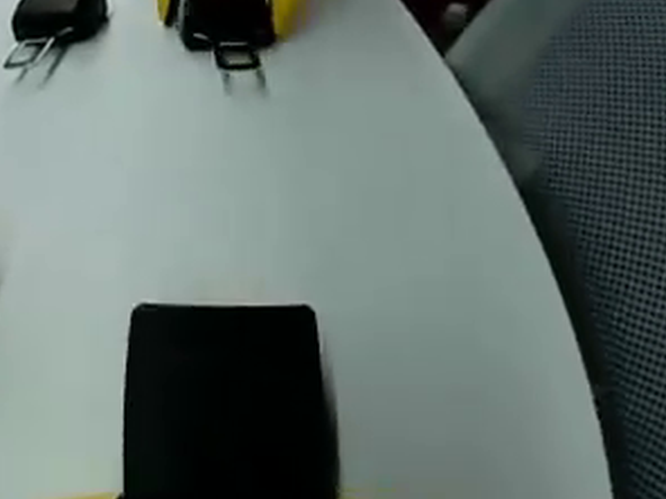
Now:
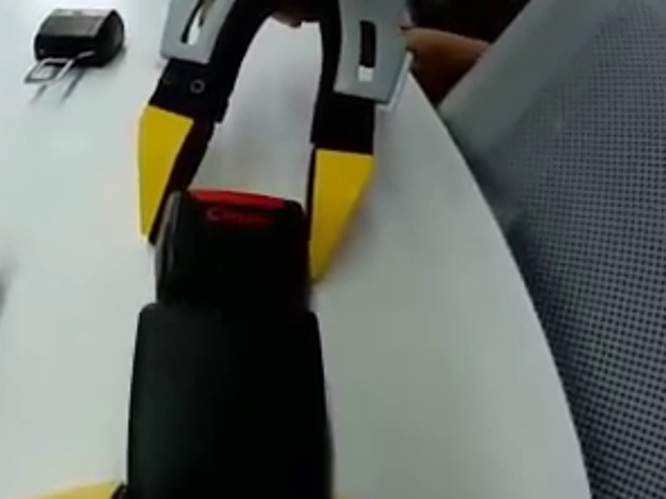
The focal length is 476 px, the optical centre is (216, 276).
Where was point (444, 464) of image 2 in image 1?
[454, 455]
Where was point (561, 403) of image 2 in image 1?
[581, 380]
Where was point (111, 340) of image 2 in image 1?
[103, 344]
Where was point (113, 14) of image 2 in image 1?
out of view
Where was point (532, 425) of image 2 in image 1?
[549, 407]
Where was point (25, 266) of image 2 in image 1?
[12, 269]
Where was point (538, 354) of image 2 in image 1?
[558, 326]
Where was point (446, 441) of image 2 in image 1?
[457, 430]
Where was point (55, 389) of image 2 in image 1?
[49, 398]
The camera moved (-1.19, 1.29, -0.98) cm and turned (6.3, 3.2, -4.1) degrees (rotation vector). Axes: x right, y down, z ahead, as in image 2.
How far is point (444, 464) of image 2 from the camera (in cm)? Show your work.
Same point in image 1: (454, 455)
Lens distortion: too large to triangulate
Depth by eye ~ 13.1 cm
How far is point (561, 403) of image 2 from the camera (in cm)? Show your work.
Same point in image 1: (581, 380)
Lens distortion: too large to triangulate
Depth by eye ~ 14.6 cm
